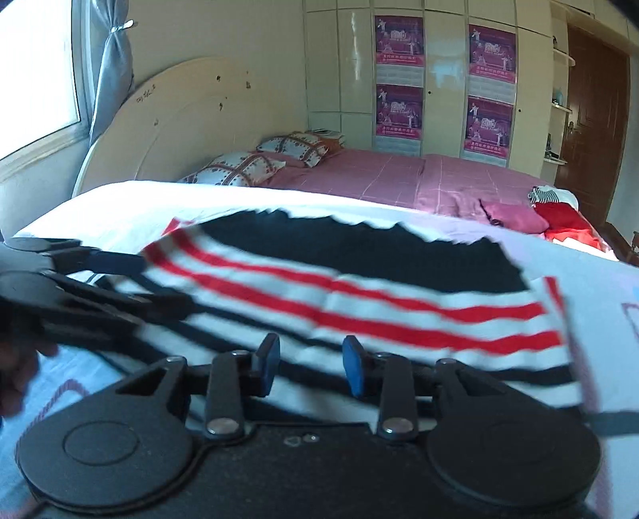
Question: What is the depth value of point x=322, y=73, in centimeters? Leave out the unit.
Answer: 209.9

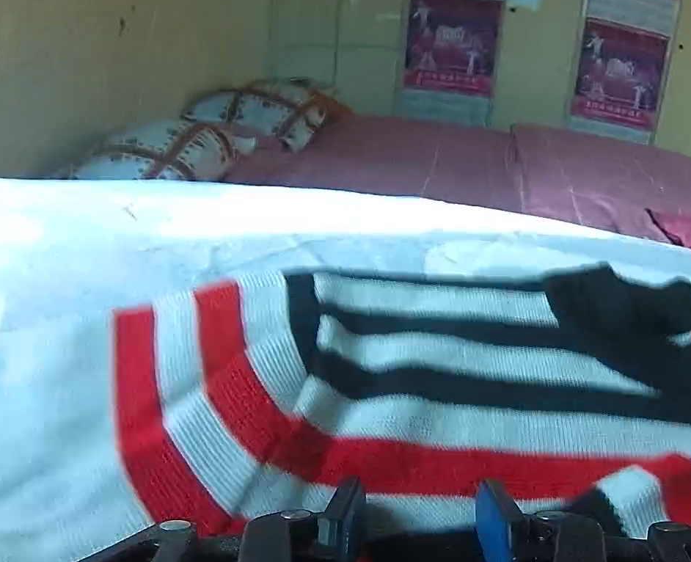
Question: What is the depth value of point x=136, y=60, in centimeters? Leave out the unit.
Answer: 133.3

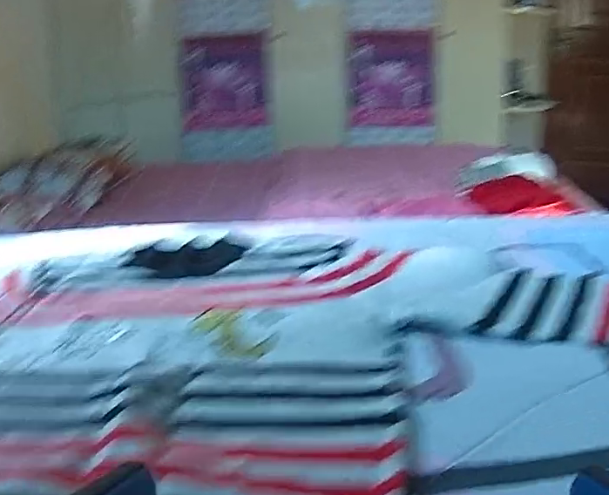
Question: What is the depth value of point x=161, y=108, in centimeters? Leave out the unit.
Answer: 292.9

